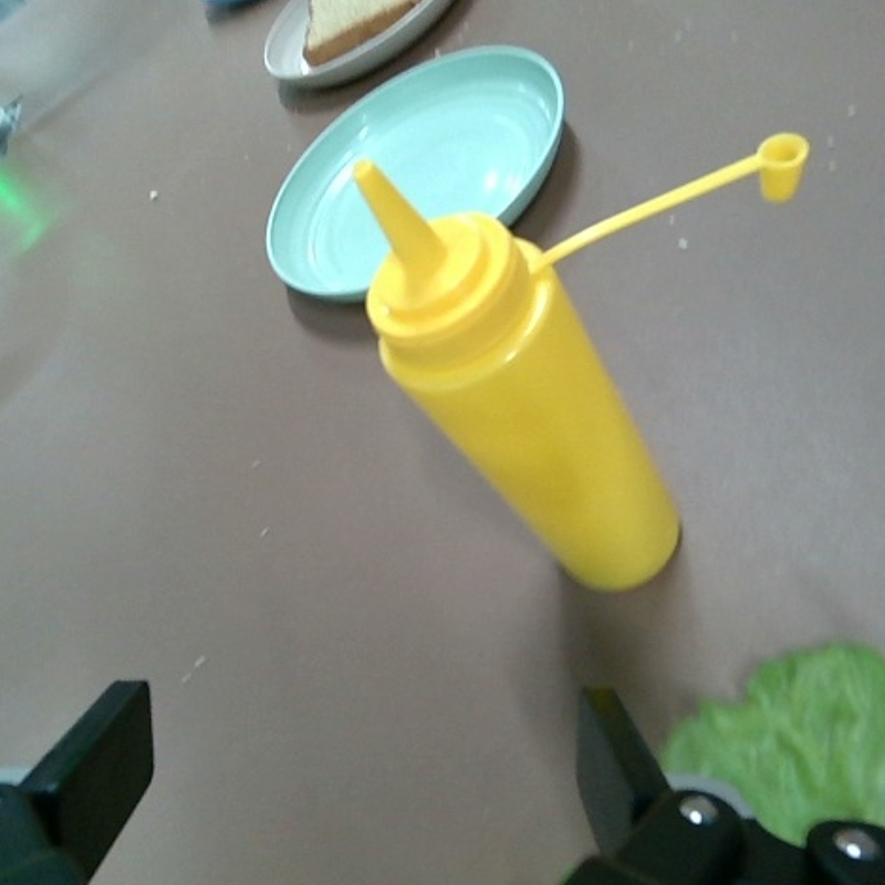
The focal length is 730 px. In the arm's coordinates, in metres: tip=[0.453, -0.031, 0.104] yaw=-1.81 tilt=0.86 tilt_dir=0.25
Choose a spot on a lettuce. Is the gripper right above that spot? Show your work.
Lettuce: pixel (870, 734)
Where the gripper would land: (543, 779)
Gap right in the image ≈ 0.100 m
Gap up in the image ≈ 0.001 m
Image right, in the arm's axes = (cos(yaw), sin(yaw)) = (cos(-1.81), sin(-1.81)) = (-0.237, -0.972)
Image up, in the arm's axes = (-sin(yaw), cos(yaw)) = (0.972, -0.237)
Move = gap right × image right + gap up × image up = 0.100 × (-0.237, -0.972) + 0.001 × (0.972, -0.237) = (-0.023, -0.097) m
Target = tip + move = (0.453, -0.031) + (-0.023, -0.097) = (0.430, -0.128) m
Distance to move = √((-0.023)² + (-0.097)²) = 0.100 m
Lined up (within 0.02 m)? 0.100 ≥ 0.02, so no
